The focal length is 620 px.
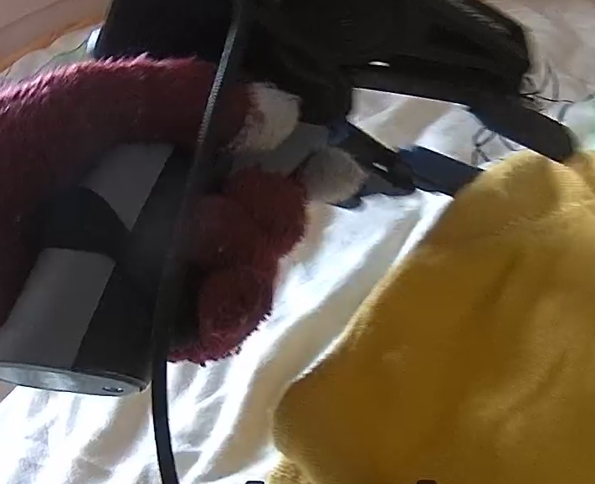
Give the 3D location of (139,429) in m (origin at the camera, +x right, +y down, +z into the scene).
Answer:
(-0.060, 0.068, 0.221)

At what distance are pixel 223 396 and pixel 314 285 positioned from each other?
0.070m

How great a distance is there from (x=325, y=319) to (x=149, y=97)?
0.128 meters

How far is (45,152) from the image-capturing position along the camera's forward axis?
0.145m

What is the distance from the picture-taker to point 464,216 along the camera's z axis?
0.223m

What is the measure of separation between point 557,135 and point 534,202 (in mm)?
37

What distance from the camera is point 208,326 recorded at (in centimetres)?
15.9

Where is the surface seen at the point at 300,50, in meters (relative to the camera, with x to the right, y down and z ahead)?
(0.000, -0.055, 0.174)

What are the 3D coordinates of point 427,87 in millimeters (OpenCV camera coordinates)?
(41, -51, 196)

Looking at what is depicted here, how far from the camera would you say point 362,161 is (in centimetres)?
22.6

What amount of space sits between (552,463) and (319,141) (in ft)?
0.392

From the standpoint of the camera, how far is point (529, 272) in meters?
0.196

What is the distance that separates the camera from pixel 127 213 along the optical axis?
148 millimetres

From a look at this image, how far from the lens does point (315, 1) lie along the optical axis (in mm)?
170

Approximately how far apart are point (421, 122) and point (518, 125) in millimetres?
216

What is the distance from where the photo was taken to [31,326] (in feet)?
0.440

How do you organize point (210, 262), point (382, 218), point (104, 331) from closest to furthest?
point (104, 331)
point (210, 262)
point (382, 218)

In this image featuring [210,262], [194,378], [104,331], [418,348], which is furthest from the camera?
[194,378]

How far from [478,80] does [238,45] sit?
0.267ft

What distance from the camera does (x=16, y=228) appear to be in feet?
0.469

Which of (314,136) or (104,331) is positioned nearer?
(104,331)

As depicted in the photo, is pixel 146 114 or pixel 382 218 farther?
pixel 382 218
